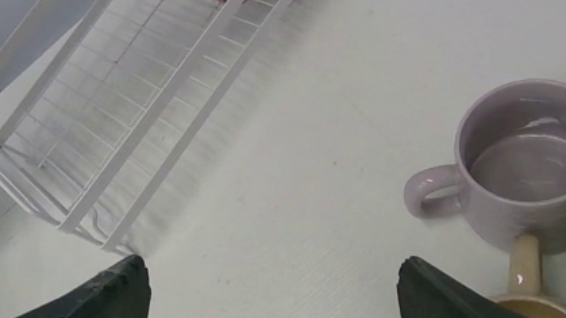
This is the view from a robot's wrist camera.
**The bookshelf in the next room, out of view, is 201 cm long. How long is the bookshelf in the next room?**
The bookshelf in the next room is 201 cm long.

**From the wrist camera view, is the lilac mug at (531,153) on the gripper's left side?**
No.

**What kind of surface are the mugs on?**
A flat, pale, off-white surface

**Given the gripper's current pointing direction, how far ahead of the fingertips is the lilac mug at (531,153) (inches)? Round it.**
Around 8 in.

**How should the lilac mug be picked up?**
Gently, by its handle or rim

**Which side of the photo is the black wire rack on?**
The wire rack is on the left, but it is white rather than black.

